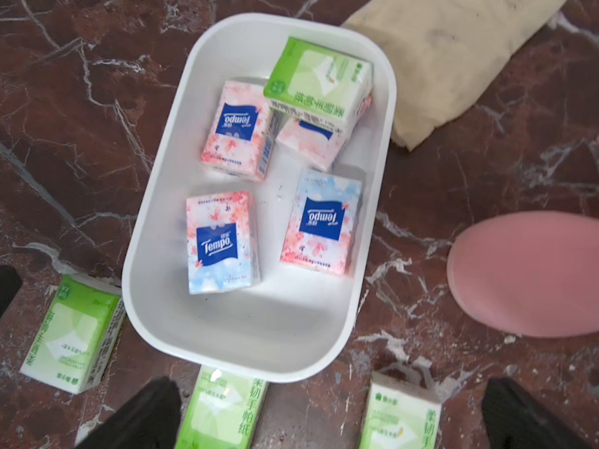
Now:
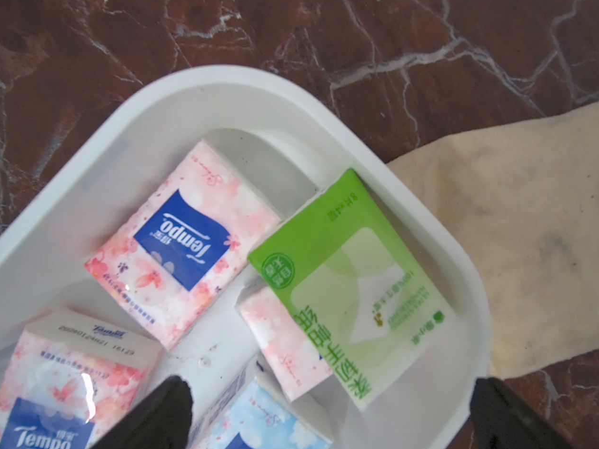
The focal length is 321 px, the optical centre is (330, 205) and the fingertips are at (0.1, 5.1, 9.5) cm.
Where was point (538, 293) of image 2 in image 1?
[443, 63]
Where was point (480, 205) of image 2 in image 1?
[381, 40]
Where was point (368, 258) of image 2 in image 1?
[313, 60]
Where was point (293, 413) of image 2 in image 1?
[330, 175]
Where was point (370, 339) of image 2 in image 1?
[332, 89]
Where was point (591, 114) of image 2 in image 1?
out of view
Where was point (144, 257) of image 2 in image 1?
[223, 137]
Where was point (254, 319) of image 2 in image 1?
[286, 139]
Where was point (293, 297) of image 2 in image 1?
[289, 91]
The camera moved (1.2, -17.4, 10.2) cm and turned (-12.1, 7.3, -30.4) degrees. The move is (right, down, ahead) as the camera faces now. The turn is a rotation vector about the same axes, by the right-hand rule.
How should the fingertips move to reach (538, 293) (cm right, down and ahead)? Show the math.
Match in image 1: (443, 63)
Lens distortion: small, but non-square pixels can throw off triangulation
Depth by eye ≈ 19.2 cm
Right of the camera ≈ 12.5 cm
Down from the camera ≈ 4.9 cm
Offset = (right, down, depth) − fingertips = (12.5, 4.9, 19.2) − (0.1, 5.1, 9.5) = (12.4, -0.2, 9.7) cm
Between the fingers? no
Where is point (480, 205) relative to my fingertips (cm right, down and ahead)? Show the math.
Match in image 1: (381, 40)
Lens distortion: small, but non-square pixels can throw off triangulation
Depth by eye ≈ 18.5 cm
Right of the camera = (x − centre x) × depth / focal length = (480 − 330) × 18.5 / 321 = 8.6 cm
Down from the camera = (y − centre y) × depth / focal length = (205 − 205) × 18.5 / 321 = 0.0 cm
Offset = (right, down, depth) − fingertips = (8.6, 0.0, 18.5) − (0.1, 5.1, 9.5) = (8.5, -5.1, 9.0) cm
Between the fingers? no
